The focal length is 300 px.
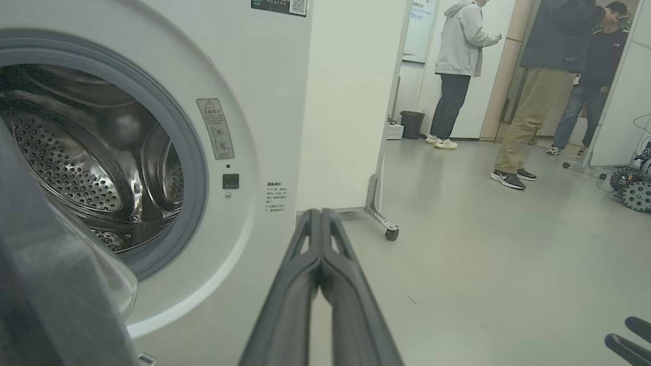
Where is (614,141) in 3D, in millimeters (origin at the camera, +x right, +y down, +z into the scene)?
(2493, -357, 2558)

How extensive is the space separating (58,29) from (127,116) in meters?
0.33

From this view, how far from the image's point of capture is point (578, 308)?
96.2 centimetres

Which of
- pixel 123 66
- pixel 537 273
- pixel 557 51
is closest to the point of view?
pixel 123 66

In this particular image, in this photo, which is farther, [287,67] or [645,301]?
[645,301]

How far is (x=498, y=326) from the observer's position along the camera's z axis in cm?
85.8

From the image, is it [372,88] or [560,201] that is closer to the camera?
[372,88]

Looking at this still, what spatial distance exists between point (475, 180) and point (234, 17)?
218.0 centimetres

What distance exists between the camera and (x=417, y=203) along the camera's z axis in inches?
65.11

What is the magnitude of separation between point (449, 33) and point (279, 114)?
277.1cm

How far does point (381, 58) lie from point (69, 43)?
1.03m

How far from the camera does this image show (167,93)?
1.100 ft

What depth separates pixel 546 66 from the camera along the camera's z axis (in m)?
1.82

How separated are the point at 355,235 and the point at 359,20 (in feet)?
2.69

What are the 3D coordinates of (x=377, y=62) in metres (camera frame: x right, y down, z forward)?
(0.199, -0.457, 1.133)

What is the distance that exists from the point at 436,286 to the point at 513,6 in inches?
120.92

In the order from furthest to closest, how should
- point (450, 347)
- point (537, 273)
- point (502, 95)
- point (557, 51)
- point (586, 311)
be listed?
1. point (502, 95)
2. point (557, 51)
3. point (537, 273)
4. point (586, 311)
5. point (450, 347)

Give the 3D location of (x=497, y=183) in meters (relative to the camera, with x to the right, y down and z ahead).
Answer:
(1.192, 0.005, 2.110)

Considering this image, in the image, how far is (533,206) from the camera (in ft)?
5.80

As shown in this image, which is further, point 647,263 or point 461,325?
point 647,263

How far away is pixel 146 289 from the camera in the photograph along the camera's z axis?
0.41 metres

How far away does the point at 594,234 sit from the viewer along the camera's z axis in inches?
58.71

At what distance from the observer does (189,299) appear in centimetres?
44.0
